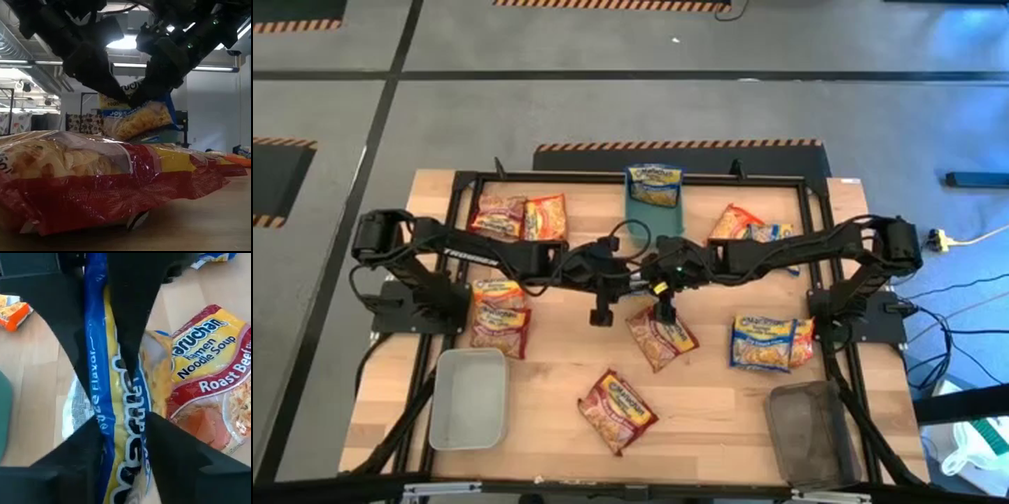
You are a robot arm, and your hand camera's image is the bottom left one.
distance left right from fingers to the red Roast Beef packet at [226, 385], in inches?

Compared with the fingertips, the red Roast Beef packet at [226, 385] sits off to the side by 3.5 inches right.

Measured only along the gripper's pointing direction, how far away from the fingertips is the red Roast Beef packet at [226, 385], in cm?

The fingertips would draw level with the red Roast Beef packet at [226, 385] after a forward move of 7.4 centimeters.

